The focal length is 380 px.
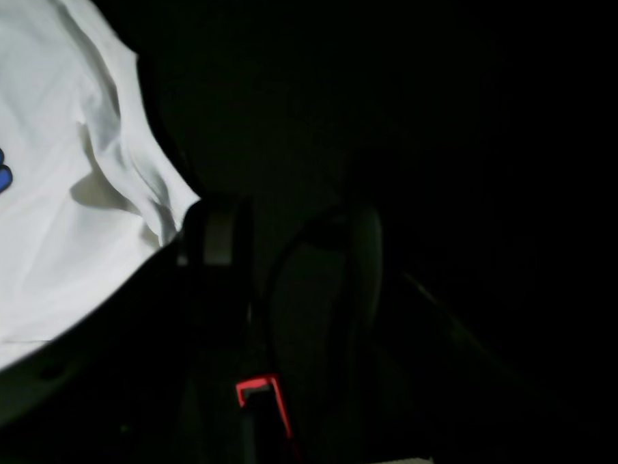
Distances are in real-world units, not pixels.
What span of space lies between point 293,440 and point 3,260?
25.3 centimetres

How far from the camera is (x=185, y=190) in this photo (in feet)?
0.804

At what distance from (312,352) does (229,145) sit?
0.140m

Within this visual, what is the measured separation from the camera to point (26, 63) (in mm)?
279

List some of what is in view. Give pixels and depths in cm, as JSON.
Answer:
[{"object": "t-shirt", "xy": [28, 210], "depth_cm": 27.3}]

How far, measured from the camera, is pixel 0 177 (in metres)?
0.282

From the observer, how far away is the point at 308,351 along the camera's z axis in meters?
0.230

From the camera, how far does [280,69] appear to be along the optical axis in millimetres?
231

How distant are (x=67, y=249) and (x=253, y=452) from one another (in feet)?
0.615

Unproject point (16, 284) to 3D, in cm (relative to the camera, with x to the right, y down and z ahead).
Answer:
(-21.9, 3.9, 27.0)

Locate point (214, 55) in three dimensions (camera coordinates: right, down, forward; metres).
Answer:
(-0.062, -0.115, 0.241)

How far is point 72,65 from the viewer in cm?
26.9

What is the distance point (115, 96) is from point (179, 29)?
6.5cm

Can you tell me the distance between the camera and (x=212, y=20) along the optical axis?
0.241 metres

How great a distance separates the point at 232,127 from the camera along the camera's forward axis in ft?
0.784
